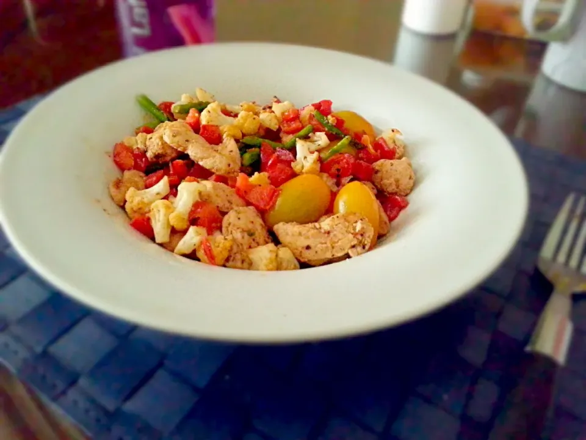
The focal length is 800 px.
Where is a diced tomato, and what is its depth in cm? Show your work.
Pixel: (256, 193)
Edge pixels: (236, 183), (276, 202)
Size in the image = √((276 - 236)² + (202 - 183)²) = 44 px
Actual size ≈ 2.3 cm
Depth = focal length · actual size / size in the image = 800 · 2.3 / 44 = 41.8 cm
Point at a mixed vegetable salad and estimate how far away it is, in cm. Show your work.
Pixel: (260, 181)
Edge pixels: (121, 174), (412, 189)
Size in the image = √((412 - 121)² + (189 - 174)²) = 291 px
Actual size ≈ 15.4 cm
Depth = focal length · actual size / size in the image = 800 · 15.4 / 291 = 42.3 cm
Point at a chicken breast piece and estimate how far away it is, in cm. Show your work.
Pixel: (326, 238)
Edge pixels: (281, 242), (373, 233)
Size in the image = √((373 - 281)² + (242 - 233)²) = 92 px
Actual size ≈ 4.4 cm
Depth = focal length · actual size / size in the image = 800 · 4.4 / 92 = 38.3 cm
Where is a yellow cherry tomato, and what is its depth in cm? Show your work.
Pixel: (358, 204)
Edge pixels: (343, 186), (378, 233)
Size in the image = √((378 - 343)² + (233 - 186)²) = 59 px
Actual size ≈ 3.0 cm
Depth = focal length · actual size / size in the image = 800 · 3.0 / 59 = 40.7 cm
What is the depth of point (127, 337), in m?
0.379
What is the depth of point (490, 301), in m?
0.411
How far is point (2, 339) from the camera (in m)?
0.373
